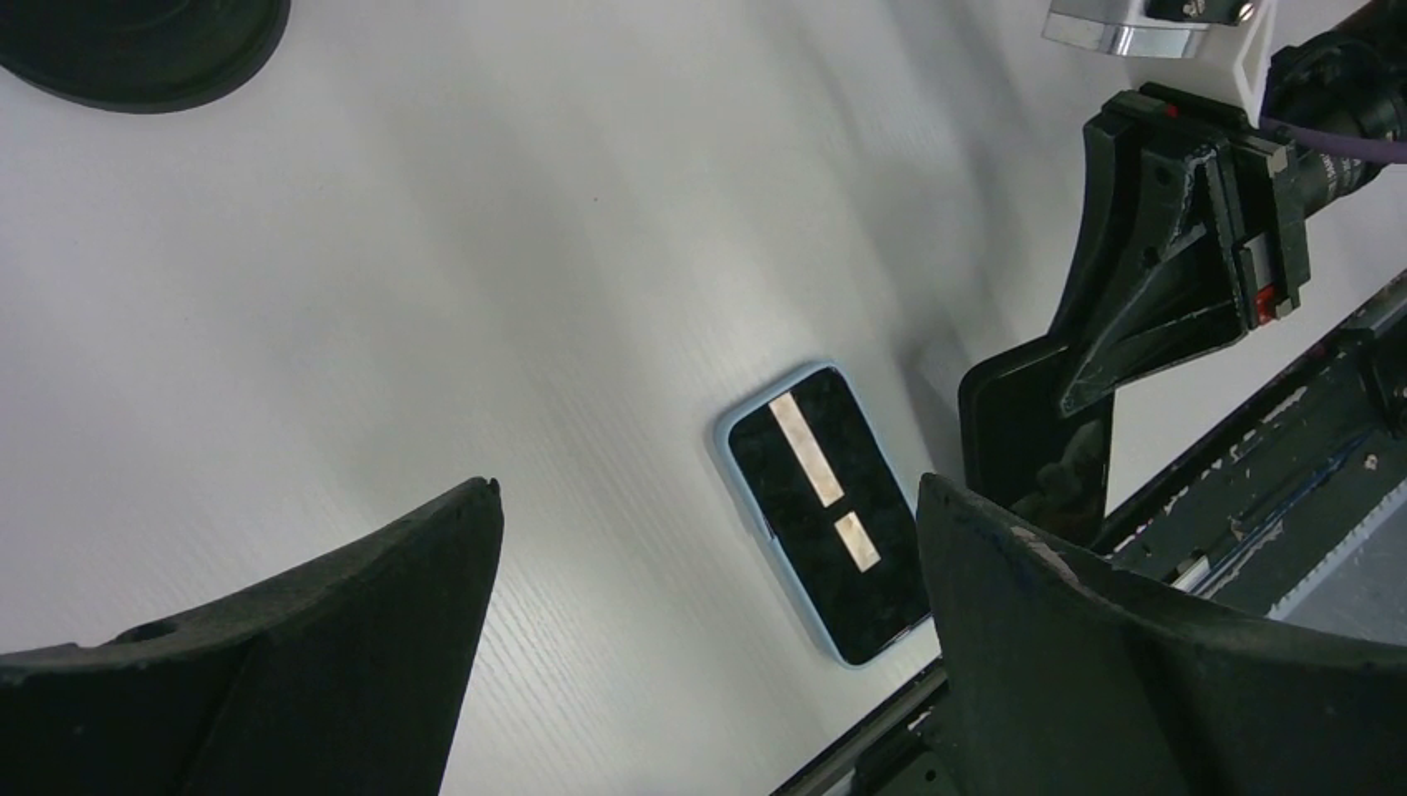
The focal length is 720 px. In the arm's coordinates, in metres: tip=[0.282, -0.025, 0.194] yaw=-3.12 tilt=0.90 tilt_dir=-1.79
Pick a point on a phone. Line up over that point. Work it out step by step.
Phone: at (808, 468)
Where the gripper would land: (593, 435)
Offset right in the image ≈ 0.103 m
Offset up in the image ≈ -0.019 m
Image right, in the arm's axes = (cos(yaw), sin(yaw)) = (cos(-3.12), sin(-3.12)) = (-1.000, -0.022)
Image up, in the arm's axes = (-sin(yaw), cos(yaw)) = (0.022, -1.000)
Move = offset right × image right + offset up × image up = 0.103 × (-1.000, -0.022) + (-0.019) × (0.022, -1.000) = (-0.103, 0.017) m
New position = tip + move = (0.282, -0.025) + (-0.103, 0.017) = (0.179, -0.008) m
Length of the move = √((-0.103)² + 0.017²) = 0.104 m
Lined up before the move (within 0.02 m)? 0.104 ≥ 0.02, so no
